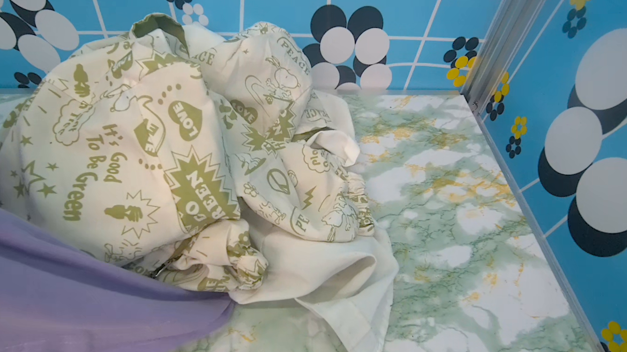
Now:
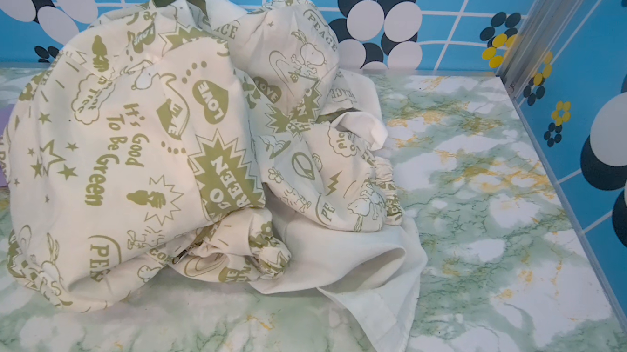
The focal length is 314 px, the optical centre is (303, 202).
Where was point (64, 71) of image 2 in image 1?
[46, 97]
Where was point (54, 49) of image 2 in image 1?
[34, 76]
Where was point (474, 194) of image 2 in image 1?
[442, 204]
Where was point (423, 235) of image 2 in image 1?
[395, 244]
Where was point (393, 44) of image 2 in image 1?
[364, 66]
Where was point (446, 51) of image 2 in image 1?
[413, 72]
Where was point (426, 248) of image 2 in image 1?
[399, 256]
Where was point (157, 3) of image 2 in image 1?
[137, 34]
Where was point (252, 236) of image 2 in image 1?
[230, 246]
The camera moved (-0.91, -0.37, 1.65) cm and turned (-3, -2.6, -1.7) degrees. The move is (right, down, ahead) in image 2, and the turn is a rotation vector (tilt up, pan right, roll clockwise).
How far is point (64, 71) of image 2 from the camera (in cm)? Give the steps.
Match in image 1: (46, 97)
Lens distortion: small, but non-square pixels can throw off triangulation
Estimated depth ~ 24.2 cm
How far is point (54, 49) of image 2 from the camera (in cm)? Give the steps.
Match in image 1: (34, 76)
Lens distortion: small, but non-square pixels can throw off triangulation
Estimated depth ~ 51.2 cm
